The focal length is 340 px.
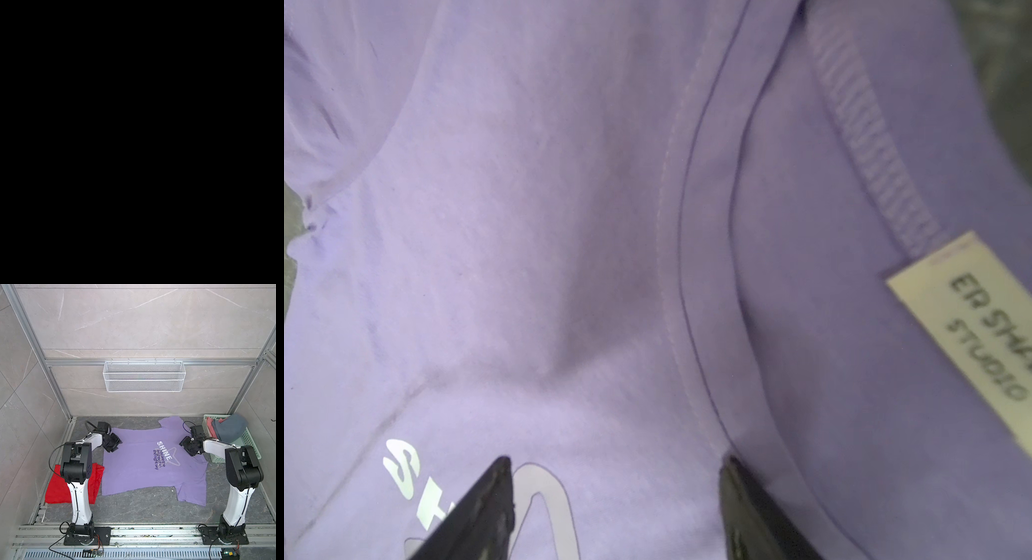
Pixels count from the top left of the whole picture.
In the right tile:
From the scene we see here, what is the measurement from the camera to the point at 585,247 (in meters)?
0.10

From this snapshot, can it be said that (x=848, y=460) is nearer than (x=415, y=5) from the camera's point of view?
Yes

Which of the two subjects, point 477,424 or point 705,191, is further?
point 477,424

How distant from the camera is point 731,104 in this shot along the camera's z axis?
0.09 metres

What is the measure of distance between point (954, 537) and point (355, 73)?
0.25 meters

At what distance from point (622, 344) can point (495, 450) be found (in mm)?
78

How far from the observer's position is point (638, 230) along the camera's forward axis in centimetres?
9.8

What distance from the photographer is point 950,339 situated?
0.252 ft

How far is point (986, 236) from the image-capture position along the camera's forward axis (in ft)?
0.24

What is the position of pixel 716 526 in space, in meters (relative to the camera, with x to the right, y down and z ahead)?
(0.016, 0.067, 0.099)

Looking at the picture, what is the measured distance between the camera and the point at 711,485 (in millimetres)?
98

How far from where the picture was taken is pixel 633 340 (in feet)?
0.34

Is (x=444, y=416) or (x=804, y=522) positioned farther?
(x=444, y=416)

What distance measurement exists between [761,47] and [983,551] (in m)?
0.11

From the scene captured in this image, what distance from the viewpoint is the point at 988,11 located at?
0.232ft

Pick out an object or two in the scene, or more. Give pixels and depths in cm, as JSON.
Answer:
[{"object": "collar", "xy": [687, 253], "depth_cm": 9.4}]

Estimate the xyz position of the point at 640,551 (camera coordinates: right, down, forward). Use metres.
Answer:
(-0.007, 0.085, 0.111)

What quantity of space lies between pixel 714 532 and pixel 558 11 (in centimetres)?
15.0
